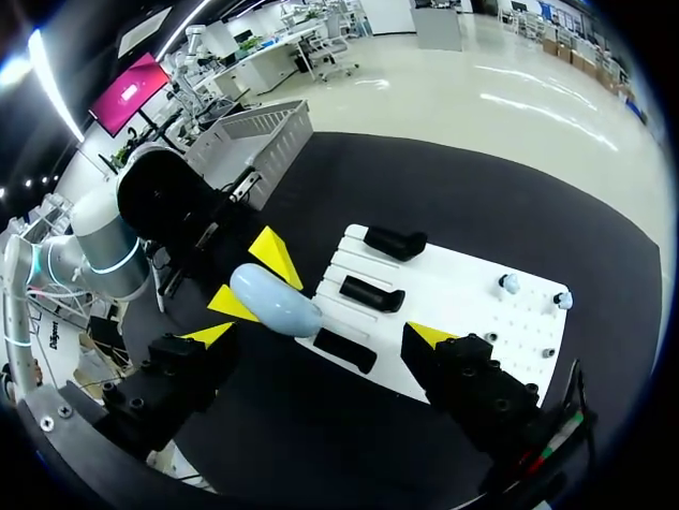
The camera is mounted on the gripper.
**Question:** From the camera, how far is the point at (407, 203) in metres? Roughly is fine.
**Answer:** Roughly 0.28 m.

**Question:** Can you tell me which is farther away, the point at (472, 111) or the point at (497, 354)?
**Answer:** The point at (472, 111).

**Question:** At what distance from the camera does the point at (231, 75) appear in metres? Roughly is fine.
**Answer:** Roughly 2.70 m.

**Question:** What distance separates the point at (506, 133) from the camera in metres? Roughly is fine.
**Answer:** Roughly 1.19 m.

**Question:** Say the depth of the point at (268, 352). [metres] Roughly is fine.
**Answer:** Roughly 0.25 m.

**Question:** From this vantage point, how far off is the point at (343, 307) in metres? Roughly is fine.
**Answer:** Roughly 0.24 m.

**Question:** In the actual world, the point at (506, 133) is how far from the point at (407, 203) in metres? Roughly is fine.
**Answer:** Roughly 1.72 m.

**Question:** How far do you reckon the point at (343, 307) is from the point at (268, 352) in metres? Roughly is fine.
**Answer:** Roughly 0.11 m.

